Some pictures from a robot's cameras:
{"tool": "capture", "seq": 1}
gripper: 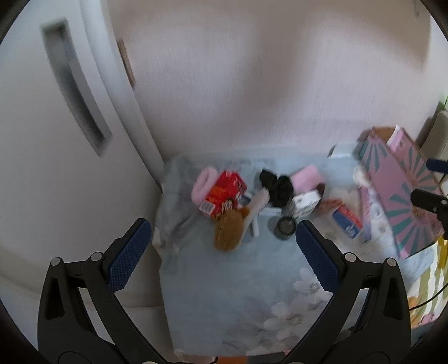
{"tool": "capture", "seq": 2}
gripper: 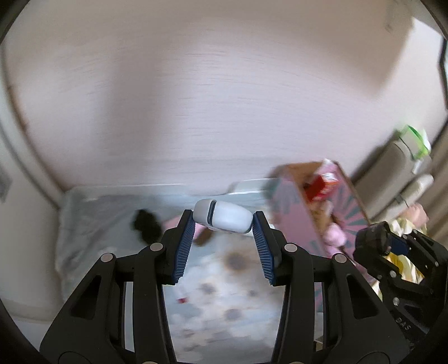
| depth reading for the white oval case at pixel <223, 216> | 10.0 cm |
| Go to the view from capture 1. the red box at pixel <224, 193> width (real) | 5.9 cm |
